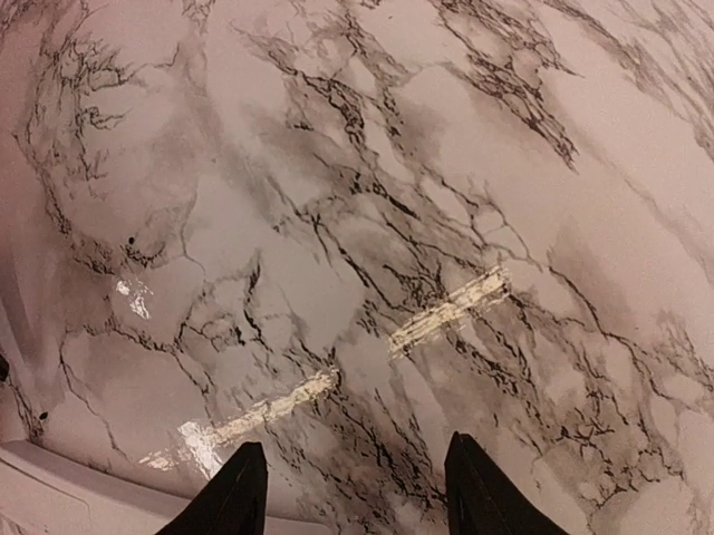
the spot at pixel [252, 234]–the spot at pixel [111, 319] distance (inches) = 2.7
viewer distance to the spot at pixel [548, 37] (inches) = 6.2
real distance the spot at pixel [548, 37] to the spot at pixel [394, 86] (inches) = 3.7
the spot at pixel [369, 152] depth (inches) = 5.7
the spot at pixel [394, 86] distance from viewpoint (inches) = 5.9
distance between the spot at pixel [336, 375] and the spot at pixel [343, 336] (inches) = 0.5
camera-to-spot at pixel [252, 234] distance (inches) = 5.5
the spot at pixel [343, 336] depth (from camera) (inches) = 5.1
